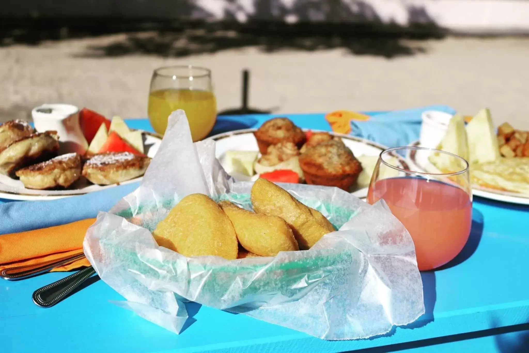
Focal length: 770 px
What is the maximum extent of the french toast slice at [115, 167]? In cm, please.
8.0 centimeters
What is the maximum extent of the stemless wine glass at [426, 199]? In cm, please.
11.7 centimeters
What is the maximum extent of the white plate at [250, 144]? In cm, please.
26.2 centimeters
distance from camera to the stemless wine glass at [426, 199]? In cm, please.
73.1 centimeters
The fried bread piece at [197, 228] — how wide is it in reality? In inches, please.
2.7 inches
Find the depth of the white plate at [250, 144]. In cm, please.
109.0 centimeters
